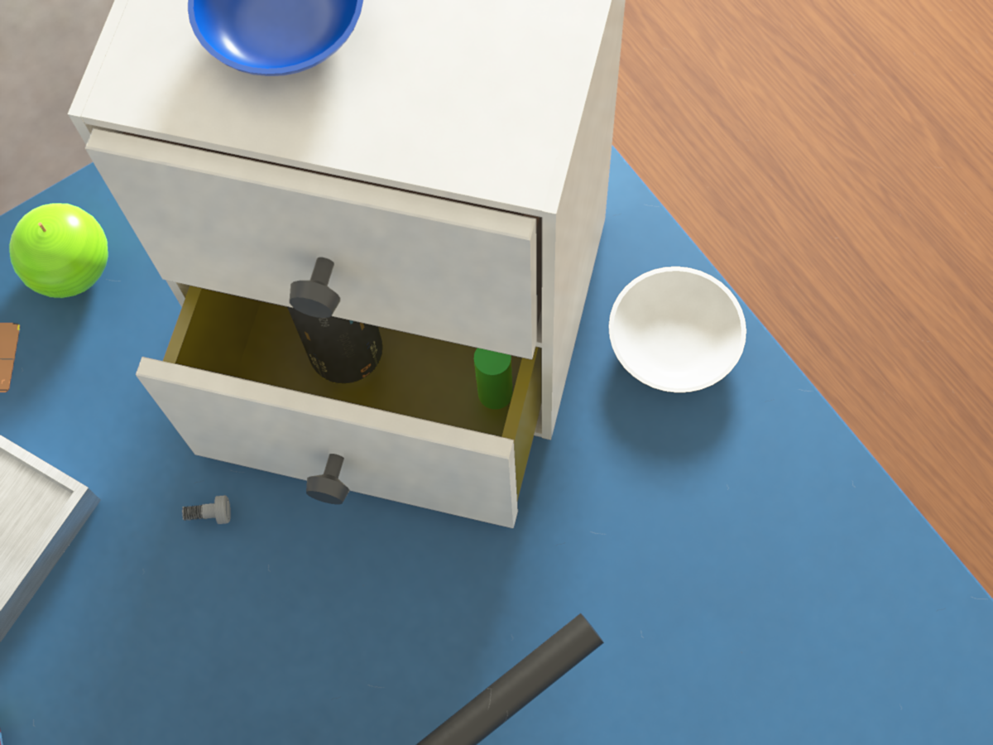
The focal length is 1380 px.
the cylinder near (493,377) / the bolt near (209,511) distance:
22 centimetres
point (483,355) camera range:
91 centimetres
3D dist point (444,386) to the bowl near (677,329):
17 centimetres
range to the cylinder near (493,377):
91 centimetres
